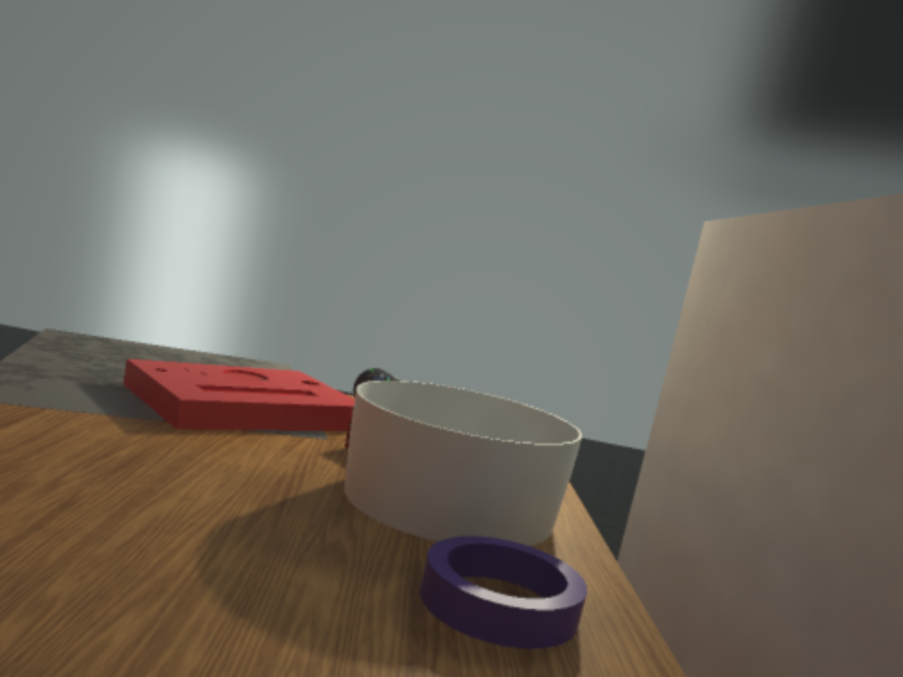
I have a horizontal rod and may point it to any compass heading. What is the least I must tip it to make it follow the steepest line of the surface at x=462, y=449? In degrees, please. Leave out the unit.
88
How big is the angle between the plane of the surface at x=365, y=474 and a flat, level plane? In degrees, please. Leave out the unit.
86
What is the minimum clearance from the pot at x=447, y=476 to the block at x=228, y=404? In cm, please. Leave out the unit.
12
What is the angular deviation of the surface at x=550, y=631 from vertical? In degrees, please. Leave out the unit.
0
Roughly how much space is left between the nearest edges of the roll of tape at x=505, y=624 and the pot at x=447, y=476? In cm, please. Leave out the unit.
4
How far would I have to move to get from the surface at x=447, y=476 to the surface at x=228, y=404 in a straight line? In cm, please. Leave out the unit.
28
